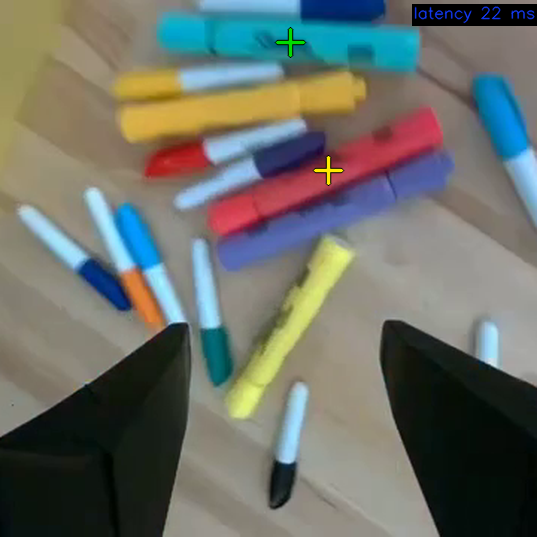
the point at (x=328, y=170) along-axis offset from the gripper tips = 13.5 centimetres
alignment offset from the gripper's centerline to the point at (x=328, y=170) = 2.7 centimetres to the right; 1.7 centimetres up
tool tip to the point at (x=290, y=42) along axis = 14.4 centimetres
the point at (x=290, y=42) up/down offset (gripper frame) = 7.3 centimetres up
